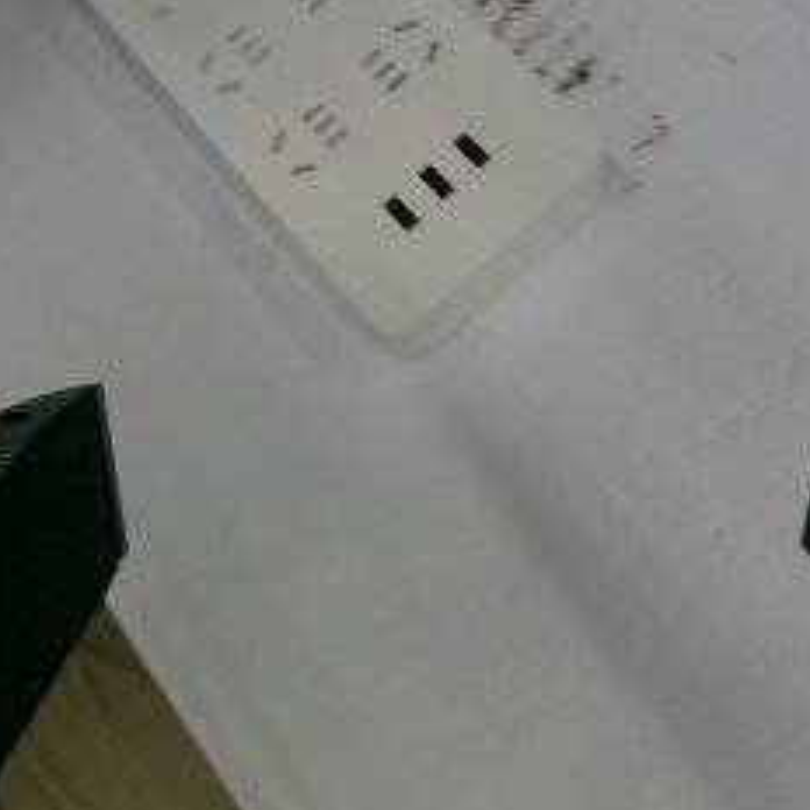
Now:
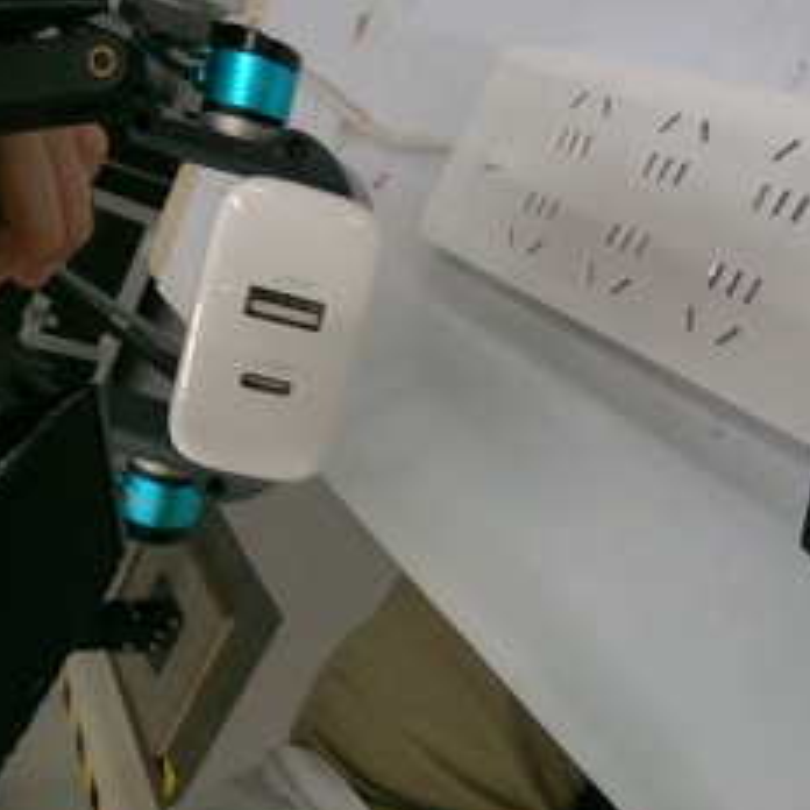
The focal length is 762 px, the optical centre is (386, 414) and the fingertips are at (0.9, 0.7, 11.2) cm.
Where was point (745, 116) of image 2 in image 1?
out of view
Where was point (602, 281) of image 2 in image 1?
[214, 75]
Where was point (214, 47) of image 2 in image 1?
out of view
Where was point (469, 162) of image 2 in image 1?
out of view
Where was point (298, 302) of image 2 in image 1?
out of view
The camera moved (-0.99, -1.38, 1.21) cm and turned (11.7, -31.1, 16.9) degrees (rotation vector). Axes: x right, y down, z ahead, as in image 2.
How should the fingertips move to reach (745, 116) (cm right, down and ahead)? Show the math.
Match in image 1: out of view, so can't triangulate
Depth ≈ 22.7 cm
Right of the camera ≈ 10.8 cm
Down from the camera ≈ -9.0 cm
From the fingertips = (right, down, depth) − fingertips = (10.8, -9.0, 22.7) − (0.9, 0.7, 11.2) = (9.9, -9.7, 11.5) cm
If I closed now, would that point be between the fingertips? no
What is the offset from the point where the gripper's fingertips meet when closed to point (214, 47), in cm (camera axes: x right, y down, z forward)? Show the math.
Match in image 1: out of view, so can't triangulate
Depth ≈ 13.0 cm
Right of the camera = (x − centre x) × depth / focal length = (214 − 386) × 13.0 / 762 = -2.9 cm
Down from the camera = (y − centre y) × depth / focal length = (47 − 414) × 13.0 / 762 = -6.3 cm
From the fingertips = (right, down, depth) − fingertips = (-2.9, -6.3, 13.0) − (0.9, 0.7, 11.2) = (-3.8, -7.0, 1.8) cm
If I closed now, would that point be between the fingertips? no
